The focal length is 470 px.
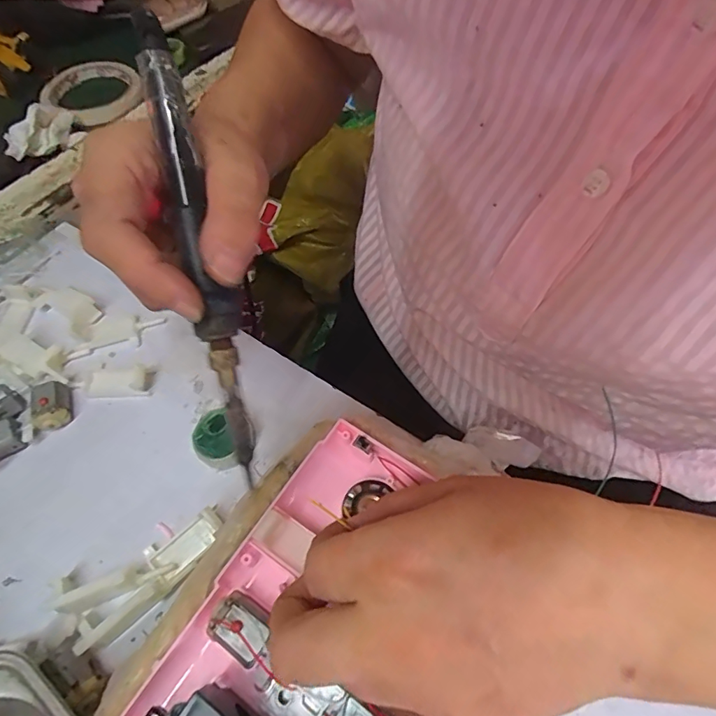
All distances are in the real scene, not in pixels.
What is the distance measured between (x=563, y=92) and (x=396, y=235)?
0.109m

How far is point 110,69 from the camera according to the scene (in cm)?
48.6

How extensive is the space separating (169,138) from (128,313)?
179mm

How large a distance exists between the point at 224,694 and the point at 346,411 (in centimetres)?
15.4

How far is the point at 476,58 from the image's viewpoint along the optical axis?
0.617 feet

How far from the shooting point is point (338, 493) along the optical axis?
0.795 ft

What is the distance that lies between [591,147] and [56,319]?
1.127 ft

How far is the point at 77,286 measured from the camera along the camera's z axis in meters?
0.345

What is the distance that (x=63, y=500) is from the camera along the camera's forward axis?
0.272 metres

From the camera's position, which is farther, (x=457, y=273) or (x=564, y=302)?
(x=457, y=273)

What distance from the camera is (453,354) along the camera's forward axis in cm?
30.2

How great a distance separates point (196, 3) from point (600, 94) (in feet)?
1.811

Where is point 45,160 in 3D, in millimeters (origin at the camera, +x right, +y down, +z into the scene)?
(-272, -172, 404)

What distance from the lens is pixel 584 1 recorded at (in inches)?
6.43

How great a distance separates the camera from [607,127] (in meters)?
0.182

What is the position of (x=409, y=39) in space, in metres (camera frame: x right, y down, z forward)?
(0.023, -0.145, 0.211)

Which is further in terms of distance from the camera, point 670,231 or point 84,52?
point 84,52

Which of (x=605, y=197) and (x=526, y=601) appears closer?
(x=526, y=601)

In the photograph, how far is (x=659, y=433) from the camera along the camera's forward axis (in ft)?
0.834

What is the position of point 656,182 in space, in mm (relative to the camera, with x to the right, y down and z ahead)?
(114, -67, 178)

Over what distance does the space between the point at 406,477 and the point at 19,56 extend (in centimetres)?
55.8

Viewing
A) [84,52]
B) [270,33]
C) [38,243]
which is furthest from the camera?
[84,52]

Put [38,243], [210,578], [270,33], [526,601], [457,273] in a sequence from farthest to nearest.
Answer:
1. [38,243]
2. [270,33]
3. [457,273]
4. [210,578]
5. [526,601]
